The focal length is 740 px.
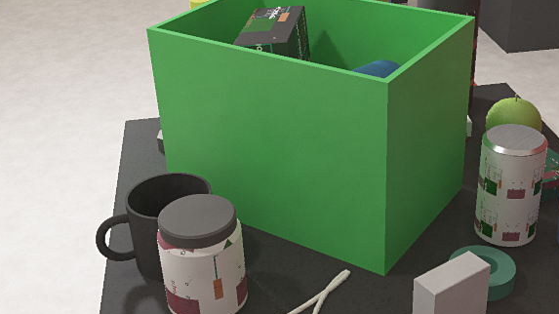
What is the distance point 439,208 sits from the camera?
0.859m

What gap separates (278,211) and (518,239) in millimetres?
262

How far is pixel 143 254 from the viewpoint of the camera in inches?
30.47

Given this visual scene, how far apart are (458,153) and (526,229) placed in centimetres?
12.7

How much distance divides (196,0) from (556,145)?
20.42 inches

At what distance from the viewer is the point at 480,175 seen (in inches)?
30.88

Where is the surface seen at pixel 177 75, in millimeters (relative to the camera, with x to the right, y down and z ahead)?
(-113, -90, 823)

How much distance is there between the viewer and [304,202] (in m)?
0.791

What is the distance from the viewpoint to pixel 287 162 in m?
0.781

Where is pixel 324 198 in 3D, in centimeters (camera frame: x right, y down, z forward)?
(4.7, 4.3, 77.2)

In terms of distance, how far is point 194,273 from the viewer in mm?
685

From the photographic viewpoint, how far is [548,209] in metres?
0.857

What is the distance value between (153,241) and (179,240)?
0.092m

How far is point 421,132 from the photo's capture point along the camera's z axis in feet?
2.480

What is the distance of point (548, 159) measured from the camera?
0.900 m

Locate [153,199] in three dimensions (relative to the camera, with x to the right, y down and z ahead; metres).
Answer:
(-0.139, 0.047, 0.825)

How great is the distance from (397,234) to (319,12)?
11.97 inches
